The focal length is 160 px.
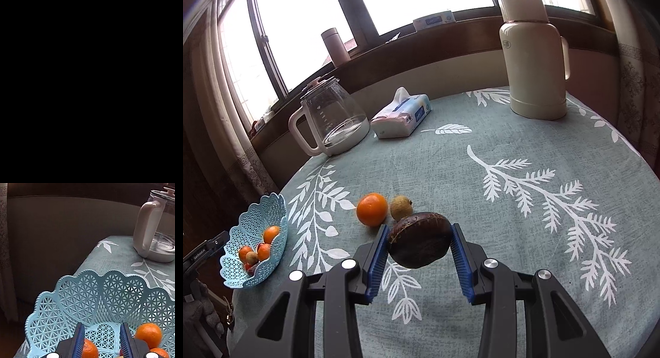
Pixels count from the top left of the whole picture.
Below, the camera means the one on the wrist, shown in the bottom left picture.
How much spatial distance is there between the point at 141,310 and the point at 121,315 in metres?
0.033

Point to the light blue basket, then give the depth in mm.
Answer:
(77,294), 218 mm

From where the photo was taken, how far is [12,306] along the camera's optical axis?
93.6cm

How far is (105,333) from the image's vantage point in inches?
8.11

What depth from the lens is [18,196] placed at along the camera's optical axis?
0.715 m

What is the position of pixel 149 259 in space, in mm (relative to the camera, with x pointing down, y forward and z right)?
(-33, 421, 174)

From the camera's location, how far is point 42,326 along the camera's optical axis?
0.521 ft

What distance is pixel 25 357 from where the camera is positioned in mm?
167

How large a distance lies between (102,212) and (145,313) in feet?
1.663

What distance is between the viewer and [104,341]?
0.635 ft

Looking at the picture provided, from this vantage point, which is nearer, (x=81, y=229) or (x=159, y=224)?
(x=159, y=224)

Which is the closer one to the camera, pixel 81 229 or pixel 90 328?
pixel 90 328

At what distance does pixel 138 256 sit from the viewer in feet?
1.395

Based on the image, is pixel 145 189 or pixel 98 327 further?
pixel 145 189

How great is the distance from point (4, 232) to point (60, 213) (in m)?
0.324

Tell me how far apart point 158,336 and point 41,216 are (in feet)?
2.405

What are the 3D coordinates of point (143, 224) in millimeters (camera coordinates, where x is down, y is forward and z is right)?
(-109, 338, 128)

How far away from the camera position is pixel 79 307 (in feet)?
0.714
